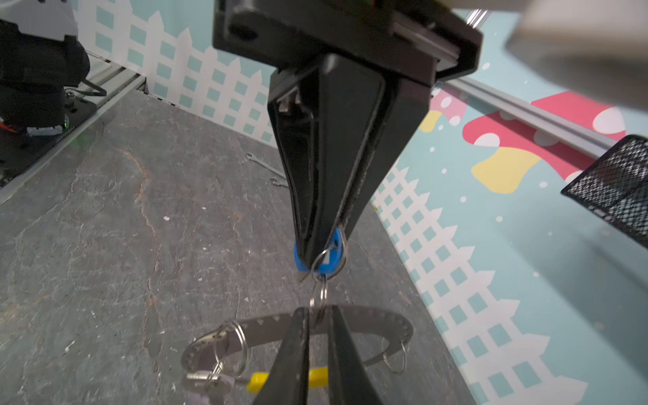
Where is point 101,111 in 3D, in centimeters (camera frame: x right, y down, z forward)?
(-40.8, -14.5, 42.4)

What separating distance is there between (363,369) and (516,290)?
1.780 ft

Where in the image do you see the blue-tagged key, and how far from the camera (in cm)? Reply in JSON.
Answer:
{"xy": [333, 245], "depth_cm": 9.7}

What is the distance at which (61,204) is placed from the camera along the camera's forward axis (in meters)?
0.282

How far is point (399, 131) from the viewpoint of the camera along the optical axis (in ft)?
0.272

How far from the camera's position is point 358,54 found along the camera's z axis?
6.6cm

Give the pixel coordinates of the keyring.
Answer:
(368, 321)

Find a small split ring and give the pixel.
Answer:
(321, 294)

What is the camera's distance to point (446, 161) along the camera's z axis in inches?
25.07

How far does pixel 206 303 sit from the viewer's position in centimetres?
28.9

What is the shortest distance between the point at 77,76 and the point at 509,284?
78.0cm

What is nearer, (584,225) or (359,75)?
(359,75)

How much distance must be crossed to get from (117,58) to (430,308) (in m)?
0.955

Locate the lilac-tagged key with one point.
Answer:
[198,380]

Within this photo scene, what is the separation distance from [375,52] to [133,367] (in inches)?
12.36

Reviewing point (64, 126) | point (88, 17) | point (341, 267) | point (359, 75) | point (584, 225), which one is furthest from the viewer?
point (88, 17)

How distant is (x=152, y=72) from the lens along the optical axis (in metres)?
0.577

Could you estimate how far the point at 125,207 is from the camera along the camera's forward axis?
0.322 meters

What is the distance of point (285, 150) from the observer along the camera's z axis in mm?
114

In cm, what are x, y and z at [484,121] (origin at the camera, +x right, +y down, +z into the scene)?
(42.4, -17.3, 57.6)

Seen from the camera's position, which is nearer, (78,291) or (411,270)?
(78,291)
